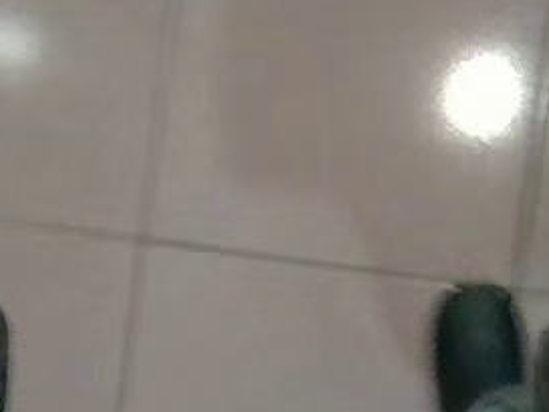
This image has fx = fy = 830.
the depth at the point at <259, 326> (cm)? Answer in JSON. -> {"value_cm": 65.5}
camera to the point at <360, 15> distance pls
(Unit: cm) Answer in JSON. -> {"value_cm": 65.5}
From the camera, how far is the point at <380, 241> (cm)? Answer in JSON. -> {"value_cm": 64.9}
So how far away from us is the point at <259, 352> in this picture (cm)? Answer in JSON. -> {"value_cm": 65.4}
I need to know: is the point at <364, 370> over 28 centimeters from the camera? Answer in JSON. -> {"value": true}
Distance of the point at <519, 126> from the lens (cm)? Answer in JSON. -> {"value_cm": 64.5}
